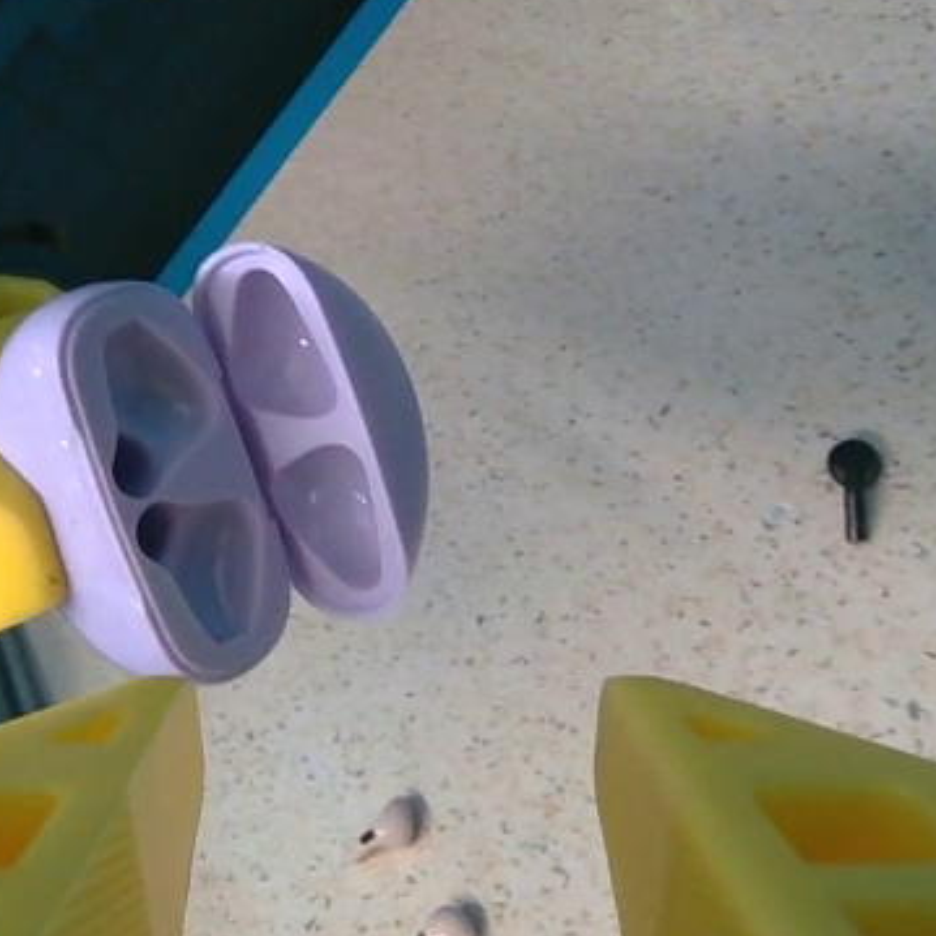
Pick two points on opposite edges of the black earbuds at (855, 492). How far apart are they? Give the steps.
Real size ≈ 3.1 cm
Endpoints: (855, 439), (855, 541)
Size in pixels = 541 - 439 = 102 px
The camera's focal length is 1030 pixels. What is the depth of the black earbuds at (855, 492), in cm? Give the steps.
Distance from the camera = focal length * real size / size in pixels = 1030 * 3.1 / 102 = 31.3 cm
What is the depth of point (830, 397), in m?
0.34
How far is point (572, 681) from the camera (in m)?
0.35
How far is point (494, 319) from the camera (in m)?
0.47
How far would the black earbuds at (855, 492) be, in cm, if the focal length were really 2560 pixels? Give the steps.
Distance from the camera = focal length * real size / size in pixels = 2560 * 3.1 / 102 = 77.8 cm
